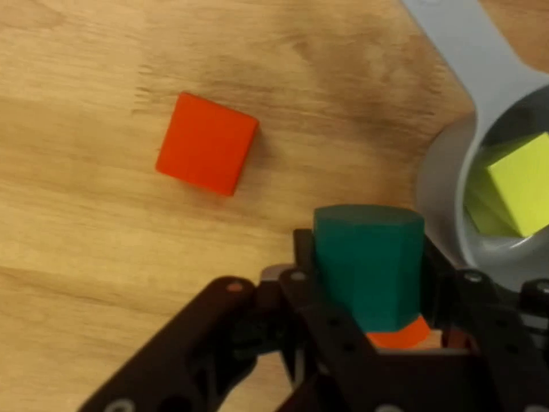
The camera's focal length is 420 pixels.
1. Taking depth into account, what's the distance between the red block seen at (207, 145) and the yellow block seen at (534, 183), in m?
0.13 m
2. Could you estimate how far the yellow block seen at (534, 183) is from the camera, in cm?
16 cm
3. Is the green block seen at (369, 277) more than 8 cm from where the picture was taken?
yes
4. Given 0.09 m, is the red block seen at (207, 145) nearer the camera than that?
no
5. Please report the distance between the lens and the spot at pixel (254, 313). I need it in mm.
116 mm
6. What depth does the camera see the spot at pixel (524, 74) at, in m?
0.13 m
